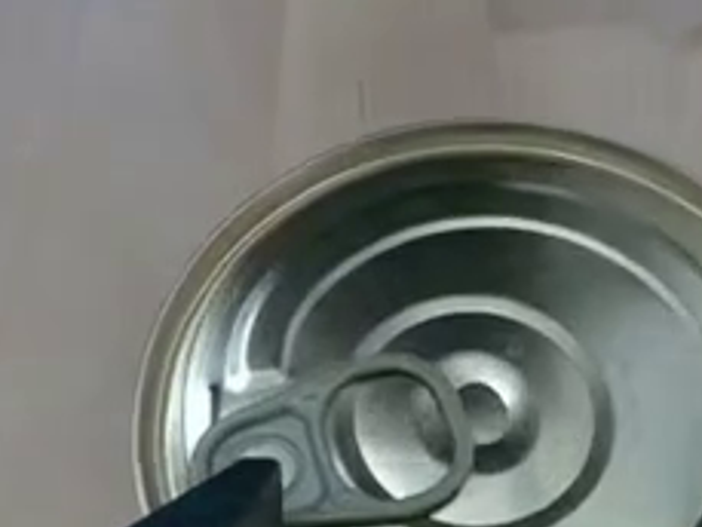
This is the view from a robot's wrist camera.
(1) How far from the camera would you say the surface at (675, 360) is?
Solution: 11.7 centimetres.
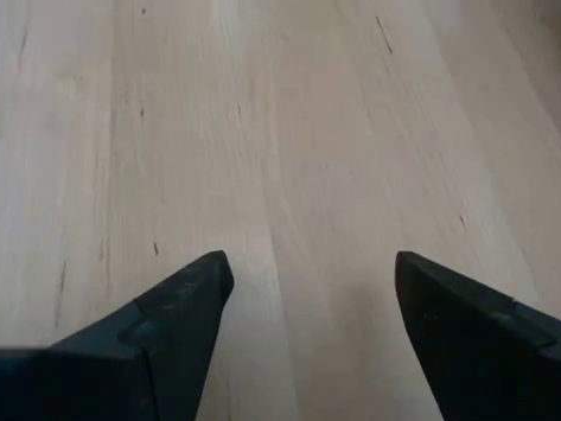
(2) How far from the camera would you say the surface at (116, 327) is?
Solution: 6.4 centimetres.
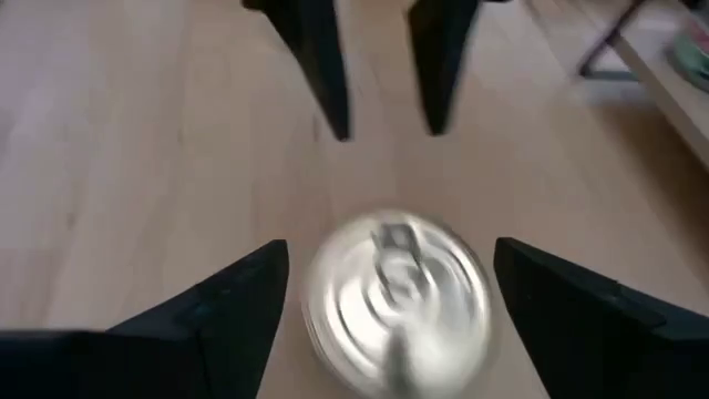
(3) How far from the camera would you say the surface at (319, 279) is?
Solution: 19.7 centimetres.
